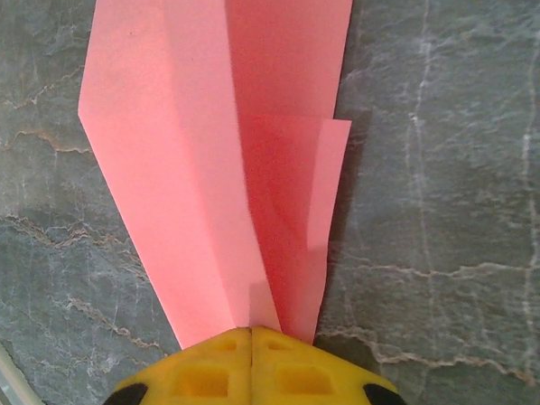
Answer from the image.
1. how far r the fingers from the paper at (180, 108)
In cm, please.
7.2cm
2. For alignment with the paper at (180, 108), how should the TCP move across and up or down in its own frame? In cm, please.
left by 2.3cm, up by 5.4cm
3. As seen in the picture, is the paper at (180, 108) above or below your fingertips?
above
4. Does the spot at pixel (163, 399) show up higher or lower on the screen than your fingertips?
lower
